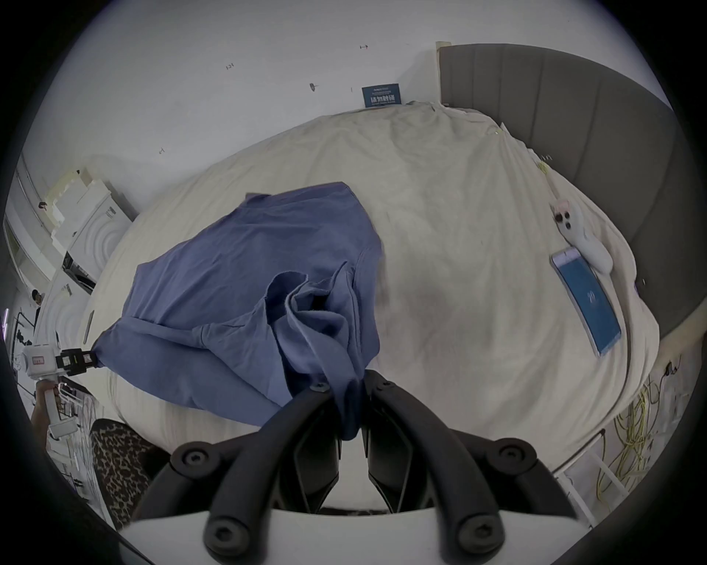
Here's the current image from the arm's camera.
Estimate depth: the spot at pixel (390, 362).

18.9 centimetres

Looking at this photo, what's the depth of the spot at pixel (455, 196)?

27.8 centimetres

Looking at this photo, what's the depth of the spot at pixel (201, 270)?

31.3 centimetres

Depth-wise, the spot at pixel (377, 214) or the spot at pixel (323, 157): which comes first?

the spot at pixel (377, 214)

Range to the spot at pixel (366, 168)?

36.5 centimetres

